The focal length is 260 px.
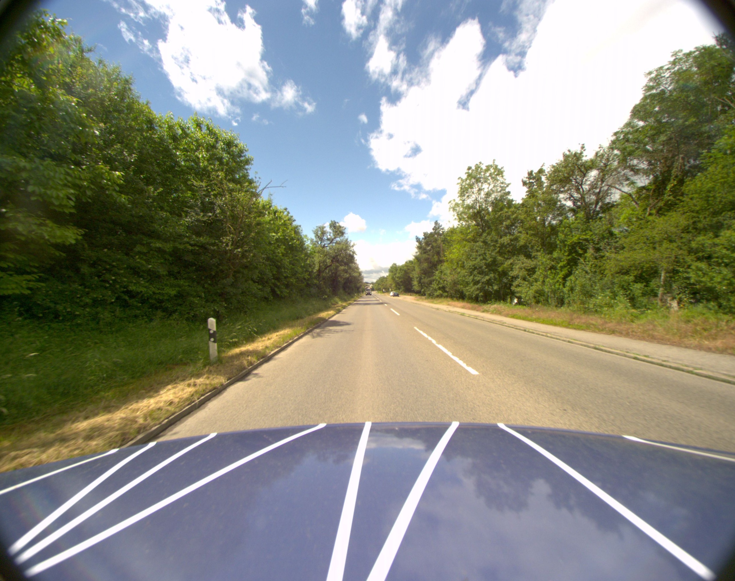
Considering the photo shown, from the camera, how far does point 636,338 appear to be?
807 cm

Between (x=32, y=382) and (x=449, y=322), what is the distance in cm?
1332

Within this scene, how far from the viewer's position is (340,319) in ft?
50.9

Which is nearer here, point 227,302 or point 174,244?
point 174,244

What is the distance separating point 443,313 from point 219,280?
15182mm

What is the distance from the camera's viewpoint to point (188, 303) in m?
8.95

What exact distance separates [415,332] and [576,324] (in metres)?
6.46

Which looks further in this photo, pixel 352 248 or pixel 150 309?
pixel 352 248

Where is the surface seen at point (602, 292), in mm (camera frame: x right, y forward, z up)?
(11737, 12959, 59)

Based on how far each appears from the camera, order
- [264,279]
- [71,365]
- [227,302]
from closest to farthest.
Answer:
[71,365] → [227,302] → [264,279]

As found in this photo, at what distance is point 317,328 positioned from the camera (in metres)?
12.0

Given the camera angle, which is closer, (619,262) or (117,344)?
(117,344)

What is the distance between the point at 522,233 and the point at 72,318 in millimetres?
26535

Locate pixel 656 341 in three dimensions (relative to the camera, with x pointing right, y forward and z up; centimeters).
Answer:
(833, 749, -139)

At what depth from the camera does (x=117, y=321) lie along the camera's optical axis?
23.3 ft

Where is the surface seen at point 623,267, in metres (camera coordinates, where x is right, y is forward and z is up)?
(12.46, 12.65, 1.25)

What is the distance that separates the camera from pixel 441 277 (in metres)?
35.3

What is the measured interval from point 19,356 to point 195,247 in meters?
5.28

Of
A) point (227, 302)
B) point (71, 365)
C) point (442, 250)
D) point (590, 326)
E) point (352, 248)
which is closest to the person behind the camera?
point (71, 365)

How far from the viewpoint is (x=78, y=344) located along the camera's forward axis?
6.12 metres

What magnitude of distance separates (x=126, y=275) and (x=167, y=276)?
123 inches

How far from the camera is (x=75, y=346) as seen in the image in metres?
6.07

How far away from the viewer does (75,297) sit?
6.35 metres
